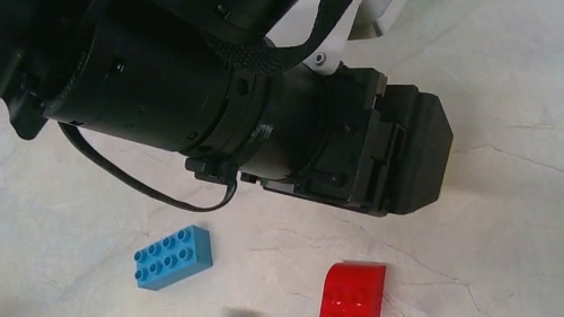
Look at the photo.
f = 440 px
Question: How wide is the blue lego seen at (x=177, y=256), for grasping purposes?
Answer: 35 mm.

Question: Tell me the actual length of the blue lego seen at (x=177, y=256).
Answer: 67 mm.

Question: What's the camera depth reading for the blue lego seen at (x=177, y=256)?
Answer: 343 mm.

